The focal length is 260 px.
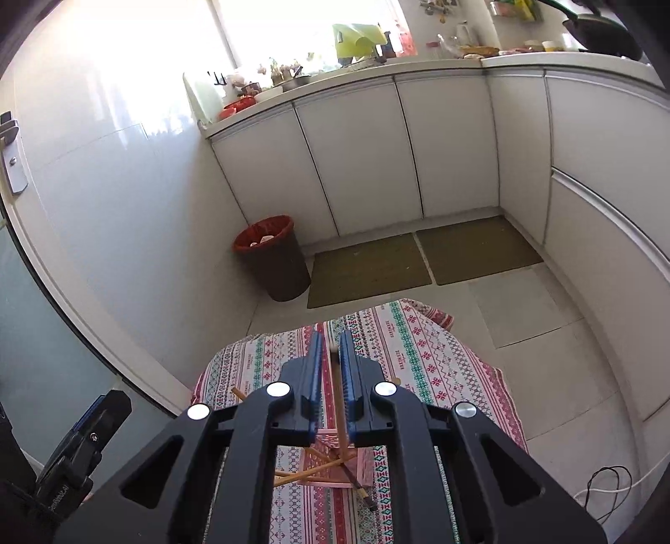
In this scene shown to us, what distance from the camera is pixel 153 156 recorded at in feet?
1.985

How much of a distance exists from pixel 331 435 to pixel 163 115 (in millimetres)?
1034

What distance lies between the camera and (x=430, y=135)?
86.6 cm

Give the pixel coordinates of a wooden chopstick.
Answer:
(338,401)

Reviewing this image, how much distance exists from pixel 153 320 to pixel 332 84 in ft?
3.197

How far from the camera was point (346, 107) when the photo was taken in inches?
32.61

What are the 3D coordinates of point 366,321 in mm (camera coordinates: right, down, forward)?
(72, 92, 513)

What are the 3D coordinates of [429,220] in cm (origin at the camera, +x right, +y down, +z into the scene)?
(46.2, -26.2, 113.1)

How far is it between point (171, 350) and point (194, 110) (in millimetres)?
950

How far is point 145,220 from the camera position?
579 millimetres

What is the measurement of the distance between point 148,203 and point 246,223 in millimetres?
591

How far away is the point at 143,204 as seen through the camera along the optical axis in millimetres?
572

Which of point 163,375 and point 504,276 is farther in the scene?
point 504,276

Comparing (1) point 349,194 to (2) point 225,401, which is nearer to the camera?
(2) point 225,401

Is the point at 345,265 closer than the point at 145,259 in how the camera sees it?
No

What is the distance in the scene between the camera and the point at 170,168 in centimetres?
68.9

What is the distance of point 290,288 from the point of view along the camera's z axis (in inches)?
42.20

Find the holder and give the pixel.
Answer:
[335,443]

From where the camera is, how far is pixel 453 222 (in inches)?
44.39

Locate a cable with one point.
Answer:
(609, 491)
